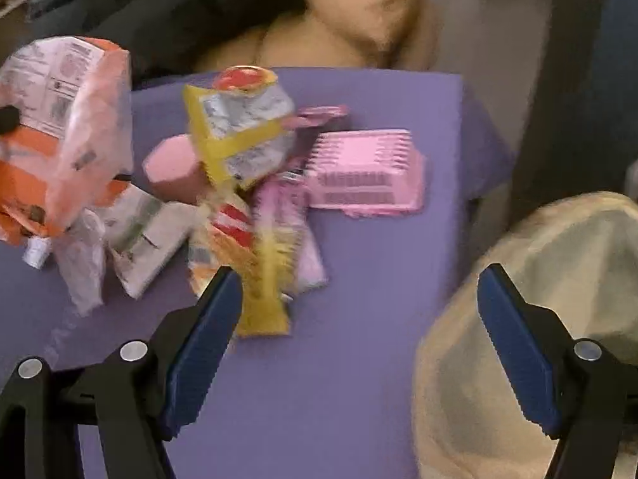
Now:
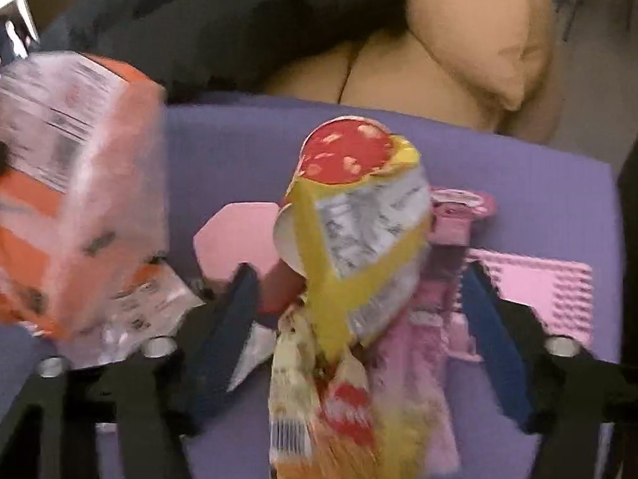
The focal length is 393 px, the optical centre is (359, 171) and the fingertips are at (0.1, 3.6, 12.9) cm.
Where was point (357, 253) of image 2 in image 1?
[227, 125]
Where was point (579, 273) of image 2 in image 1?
[401, 135]
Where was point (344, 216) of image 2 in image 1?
[218, 105]
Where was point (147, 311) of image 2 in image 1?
[118, 215]
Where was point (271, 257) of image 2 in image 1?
[192, 161]
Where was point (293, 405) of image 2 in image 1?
[204, 239]
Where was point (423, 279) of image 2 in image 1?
[290, 158]
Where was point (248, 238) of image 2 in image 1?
[179, 154]
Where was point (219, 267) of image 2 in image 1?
[161, 175]
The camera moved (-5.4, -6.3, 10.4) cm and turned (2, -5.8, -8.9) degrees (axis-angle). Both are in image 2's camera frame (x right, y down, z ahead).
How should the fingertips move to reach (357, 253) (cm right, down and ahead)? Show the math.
Match in image 1: (227, 125)
Lens distortion: small
Corrected for the turn = (227, 125) rotated by (-2, 5.8, 8.9) degrees = (278, 124)
Parallax in y = 124 - 253 = -129 px
Pixels from centre = 124 - 171 = -47 px
Depth = (focal length * move down - pixels from centre * move ahead) / parallax = (393 * (-6.3) - (-47) * 10.4) / (-129) = (-2475.9 - (-488.8)) / (-129) = -1987.1 / (-129) = 15.4 cm
Right of the camera = (x - centre x) * depth / focal length = (357 - 359) * 15.4 / 393 = -0.1 cm
Down from the camera = (y - centre y) * depth / focal length = (253 - 171) * 15.4 / 393 = 3.2 cm
From the fingertips = (right, down, depth) - fingertips = (-0.1, 3.2, 15.4) - (0.1, 3.6, 12.9) = (-0.2, -0.4, 2.5) cm
Between the fingers? no
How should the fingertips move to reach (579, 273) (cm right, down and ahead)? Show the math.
Match in image 1: (401, 135)
Lens distortion: too large to triangulate
Estimated depth ≈ 17.7 cm
Right of the camera ≈ 11.5 cm
Down from the camera ≈ 5.3 cm
From the fingertips = (right, down, depth) - fingertips = (11.5, 5.3, 17.7) - (0.1, 3.6, 12.9) = (11.4, 1.7, 4.8) cm
Between the fingers? no
